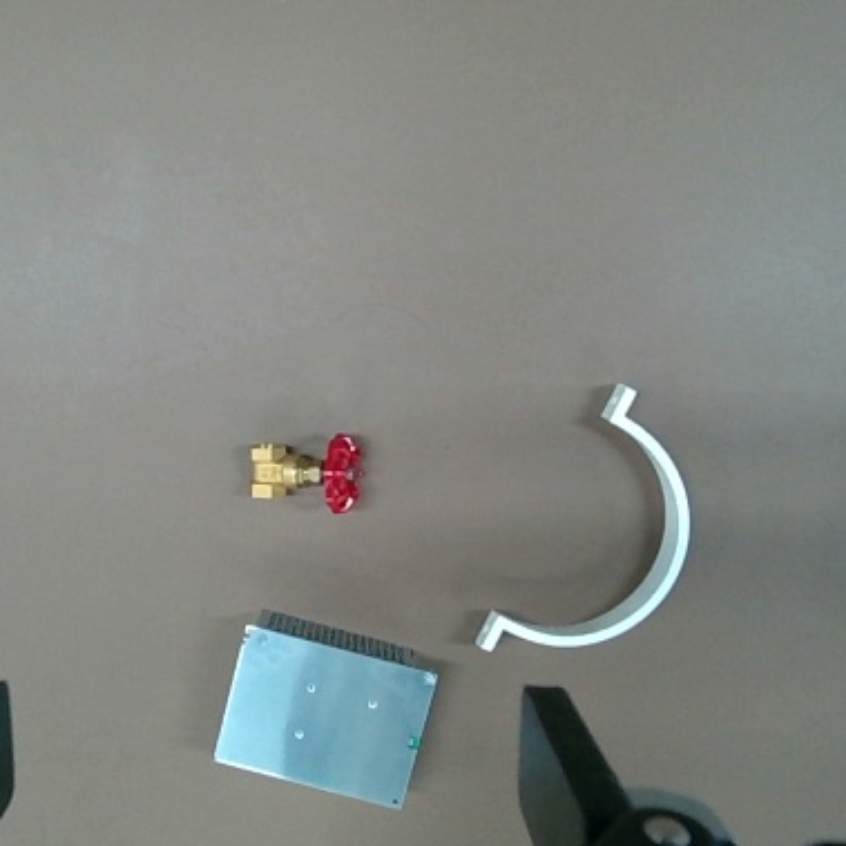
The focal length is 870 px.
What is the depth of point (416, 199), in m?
0.58
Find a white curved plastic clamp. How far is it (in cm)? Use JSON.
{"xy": [648, 597], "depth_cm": 56.5}
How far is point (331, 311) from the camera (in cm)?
58.6
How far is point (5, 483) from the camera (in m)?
0.61
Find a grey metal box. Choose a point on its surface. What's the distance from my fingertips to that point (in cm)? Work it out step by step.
Where the fingertips would meet: at (265, 733), depth ≈ 16.4 cm
Grey metal box: at (329, 704), depth ≈ 56.8 cm
Ahead = object depth - fingertip depth = 56.8 - 16.4 = 40.4 cm
Right of the fingertips ≈ 1.7 cm
Down from the fingertips ≈ 13.3 cm
Straight-line distance = √(ahead² + right² + down²) = √(40.4² + 1.7² + 13.3²) = 42.6 cm
